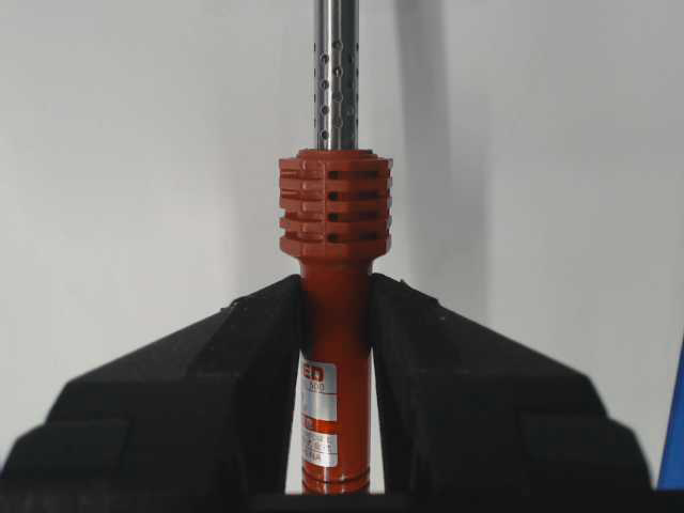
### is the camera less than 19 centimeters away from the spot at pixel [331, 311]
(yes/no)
Yes

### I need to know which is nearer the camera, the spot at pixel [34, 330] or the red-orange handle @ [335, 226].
The red-orange handle @ [335, 226]

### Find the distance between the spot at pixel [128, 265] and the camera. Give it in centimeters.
About 20.7 centimeters

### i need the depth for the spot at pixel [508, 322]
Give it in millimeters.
About 220 millimeters

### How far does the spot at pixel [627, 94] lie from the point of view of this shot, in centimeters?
About 20.0 centimeters

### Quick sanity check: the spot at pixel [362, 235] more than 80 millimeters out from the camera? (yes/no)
Yes

